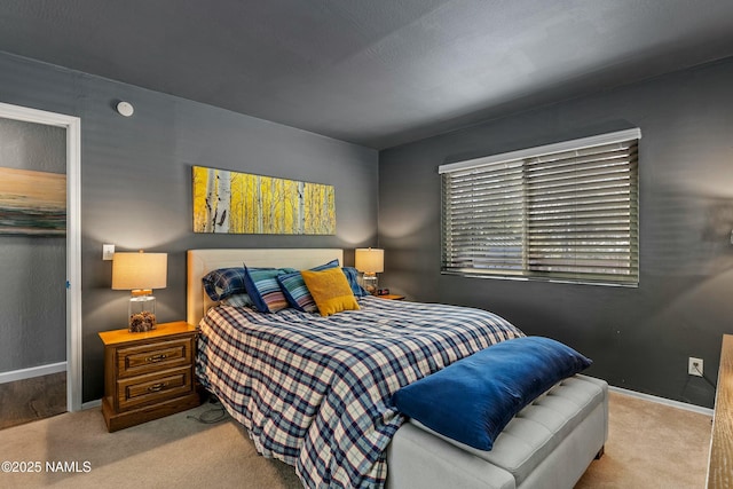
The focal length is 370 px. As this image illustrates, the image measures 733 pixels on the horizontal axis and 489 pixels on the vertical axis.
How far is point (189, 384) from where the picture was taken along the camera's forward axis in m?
2.77

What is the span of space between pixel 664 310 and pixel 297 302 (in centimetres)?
281

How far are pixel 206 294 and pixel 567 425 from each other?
2755 mm

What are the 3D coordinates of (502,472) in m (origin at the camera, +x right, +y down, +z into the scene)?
(0.48, 0.81, 1.32)

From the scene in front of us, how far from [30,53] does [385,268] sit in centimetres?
377

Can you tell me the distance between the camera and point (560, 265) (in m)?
3.30

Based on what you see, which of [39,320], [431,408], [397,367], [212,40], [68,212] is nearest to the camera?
[431,408]

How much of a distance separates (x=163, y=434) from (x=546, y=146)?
12.3 feet

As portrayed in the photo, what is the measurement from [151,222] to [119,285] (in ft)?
2.14

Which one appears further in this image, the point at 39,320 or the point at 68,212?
the point at 39,320

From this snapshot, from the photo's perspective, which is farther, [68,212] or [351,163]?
[351,163]

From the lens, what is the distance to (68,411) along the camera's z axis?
2719 millimetres

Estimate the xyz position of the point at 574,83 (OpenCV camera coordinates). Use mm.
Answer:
(1627, -1264, 2896)

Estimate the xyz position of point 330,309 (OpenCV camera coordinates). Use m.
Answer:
(-0.29, 0.52, 2.94)

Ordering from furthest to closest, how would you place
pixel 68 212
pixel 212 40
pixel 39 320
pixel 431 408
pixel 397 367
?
pixel 39 320 → pixel 68 212 → pixel 212 40 → pixel 397 367 → pixel 431 408

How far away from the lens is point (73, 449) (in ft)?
7.30

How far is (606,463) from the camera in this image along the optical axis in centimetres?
208

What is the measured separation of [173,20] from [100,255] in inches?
71.4

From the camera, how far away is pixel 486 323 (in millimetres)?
2469

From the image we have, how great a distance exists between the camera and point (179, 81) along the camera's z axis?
2885mm

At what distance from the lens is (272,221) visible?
12.5 feet

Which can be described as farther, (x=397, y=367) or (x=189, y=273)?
(x=189, y=273)

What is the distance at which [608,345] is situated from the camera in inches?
119
